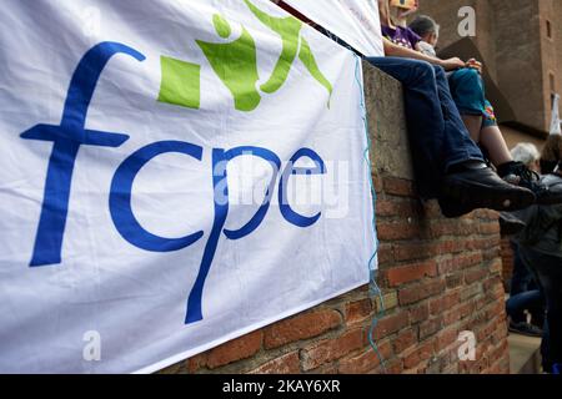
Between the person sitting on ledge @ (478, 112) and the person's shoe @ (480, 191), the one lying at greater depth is the person sitting on ledge.
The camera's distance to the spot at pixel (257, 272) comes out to 1.5 metres.
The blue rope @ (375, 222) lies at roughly 1.9 metres from the camera.
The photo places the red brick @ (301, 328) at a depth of 1.6 metres.
